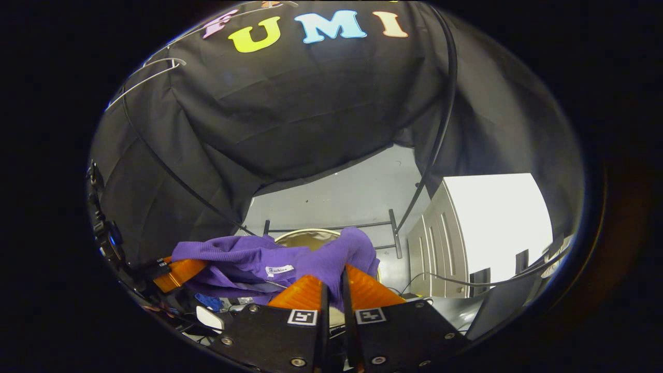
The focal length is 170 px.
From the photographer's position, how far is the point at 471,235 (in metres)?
0.290

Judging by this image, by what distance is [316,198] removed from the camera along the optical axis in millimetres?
1324

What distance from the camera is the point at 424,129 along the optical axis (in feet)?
3.449

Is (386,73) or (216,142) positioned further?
(216,142)

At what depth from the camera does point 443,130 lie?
0.296 meters

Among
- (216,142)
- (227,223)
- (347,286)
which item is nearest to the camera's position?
(347,286)

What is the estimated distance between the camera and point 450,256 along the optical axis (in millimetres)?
345

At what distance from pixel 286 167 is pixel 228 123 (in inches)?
24.03

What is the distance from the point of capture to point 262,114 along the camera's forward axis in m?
0.883

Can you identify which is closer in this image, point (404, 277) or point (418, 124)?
point (404, 277)

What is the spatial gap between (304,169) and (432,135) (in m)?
1.052

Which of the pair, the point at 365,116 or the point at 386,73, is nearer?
the point at 386,73

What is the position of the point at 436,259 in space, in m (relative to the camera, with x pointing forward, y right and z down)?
(0.443, 0.354, 0.268)

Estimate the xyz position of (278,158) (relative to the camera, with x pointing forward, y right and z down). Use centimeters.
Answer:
(119.3, -41.4, -27.6)

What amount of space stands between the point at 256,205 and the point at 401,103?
1558 millimetres

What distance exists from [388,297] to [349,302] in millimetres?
24

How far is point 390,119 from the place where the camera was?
1.073m

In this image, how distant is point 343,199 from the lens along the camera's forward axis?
126.0cm

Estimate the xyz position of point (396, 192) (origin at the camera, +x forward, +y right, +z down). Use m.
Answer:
(1.181, 0.477, 0.022)

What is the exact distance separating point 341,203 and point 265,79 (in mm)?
1099

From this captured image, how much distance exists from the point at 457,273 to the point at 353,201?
97.9cm

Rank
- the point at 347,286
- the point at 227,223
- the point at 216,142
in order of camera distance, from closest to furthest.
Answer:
the point at 347,286, the point at 216,142, the point at 227,223

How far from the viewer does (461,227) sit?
312 mm
